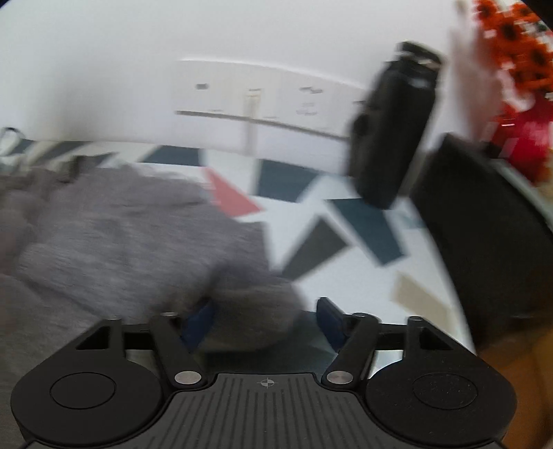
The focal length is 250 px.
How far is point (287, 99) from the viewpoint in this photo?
355 mm

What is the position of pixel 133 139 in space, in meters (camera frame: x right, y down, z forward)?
(-0.246, -0.191, 0.416)

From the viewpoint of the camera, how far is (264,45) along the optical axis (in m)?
0.305

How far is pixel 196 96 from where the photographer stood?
1.187ft

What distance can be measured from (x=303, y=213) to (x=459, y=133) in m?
0.352

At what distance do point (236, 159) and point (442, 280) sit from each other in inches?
13.55

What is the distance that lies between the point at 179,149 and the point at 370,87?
1.087ft

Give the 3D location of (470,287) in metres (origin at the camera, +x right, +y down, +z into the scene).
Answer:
(0.250, 0.057, 0.234)

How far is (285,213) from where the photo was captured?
0.993 feet

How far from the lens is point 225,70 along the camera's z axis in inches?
13.07

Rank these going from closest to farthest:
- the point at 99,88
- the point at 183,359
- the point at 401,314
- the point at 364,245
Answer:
1. the point at 183,359
2. the point at 401,314
3. the point at 364,245
4. the point at 99,88

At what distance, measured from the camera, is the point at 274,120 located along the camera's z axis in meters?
0.381

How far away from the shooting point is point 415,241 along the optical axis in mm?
305

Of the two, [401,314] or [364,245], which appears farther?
[364,245]

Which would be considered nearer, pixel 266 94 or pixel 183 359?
pixel 183 359

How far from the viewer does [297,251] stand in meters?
0.258

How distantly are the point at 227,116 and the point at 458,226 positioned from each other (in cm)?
38.5

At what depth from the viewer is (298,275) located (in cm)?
23.5

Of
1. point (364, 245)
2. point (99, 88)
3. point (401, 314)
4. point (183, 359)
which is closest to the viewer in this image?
point (183, 359)

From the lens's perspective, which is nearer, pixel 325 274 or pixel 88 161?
pixel 325 274

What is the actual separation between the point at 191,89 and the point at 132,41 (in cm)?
15.1

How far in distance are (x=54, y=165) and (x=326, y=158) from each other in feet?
1.578

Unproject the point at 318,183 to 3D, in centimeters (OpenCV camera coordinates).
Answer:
(8.1, -8.4, 37.1)
